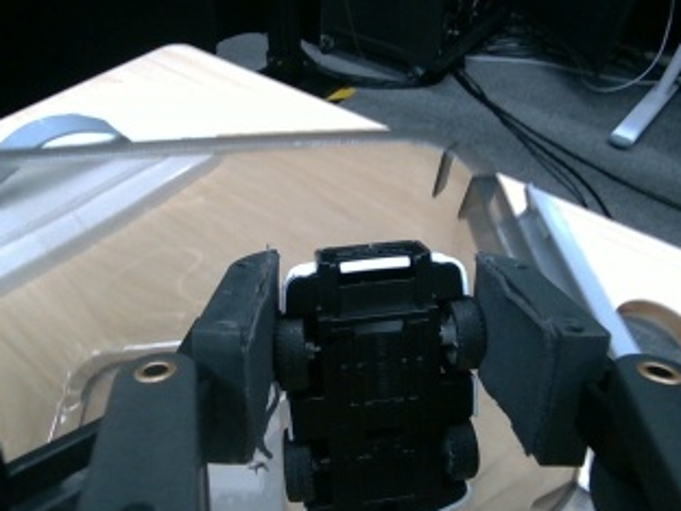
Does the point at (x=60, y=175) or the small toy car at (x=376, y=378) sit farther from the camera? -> the point at (x=60, y=175)
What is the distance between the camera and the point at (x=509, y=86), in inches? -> about 68.9 inches
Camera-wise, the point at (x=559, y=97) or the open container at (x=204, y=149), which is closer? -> the open container at (x=204, y=149)
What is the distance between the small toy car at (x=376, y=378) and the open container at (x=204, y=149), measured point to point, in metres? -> about 0.138 metres
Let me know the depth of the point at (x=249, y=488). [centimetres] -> about 22.2 centimetres
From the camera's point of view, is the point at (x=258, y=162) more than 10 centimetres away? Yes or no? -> yes
